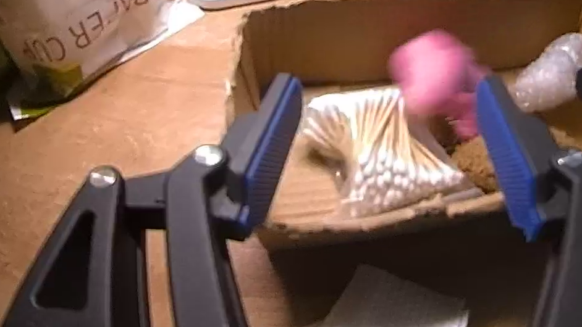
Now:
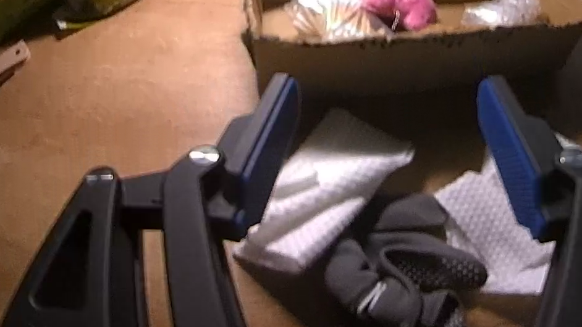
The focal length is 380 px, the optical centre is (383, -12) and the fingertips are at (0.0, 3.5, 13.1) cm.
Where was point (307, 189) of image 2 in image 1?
out of view
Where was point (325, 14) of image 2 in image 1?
[350, 128]
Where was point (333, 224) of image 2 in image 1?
out of view
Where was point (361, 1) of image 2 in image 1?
[396, 95]
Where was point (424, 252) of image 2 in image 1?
out of view
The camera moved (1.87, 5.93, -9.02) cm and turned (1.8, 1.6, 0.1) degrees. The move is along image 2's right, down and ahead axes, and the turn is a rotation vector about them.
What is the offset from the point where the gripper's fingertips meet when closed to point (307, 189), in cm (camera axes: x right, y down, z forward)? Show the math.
Same point in image 1: out of view, so can't triangulate
Depth ≈ 16.5 cm
Right of the camera ≈ -3.7 cm
Down from the camera ≈ 9.9 cm
Offset = (right, down, depth) - fingertips = (-3.7, 9.9, 16.5) - (0.0, 3.5, 13.1) = (-3.7, 6.4, 3.4) cm
Between the fingers? no
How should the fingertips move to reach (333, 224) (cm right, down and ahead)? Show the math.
Same point in image 1: out of view, so can't triangulate
Depth ≈ 15.3 cm
Right of the camera ≈ -2.4 cm
Down from the camera ≈ 11.2 cm
Offset = (right, down, depth) - fingertips = (-2.4, 11.2, 15.3) - (0.0, 3.5, 13.1) = (-2.4, 7.7, 2.2) cm
Between the fingers? no
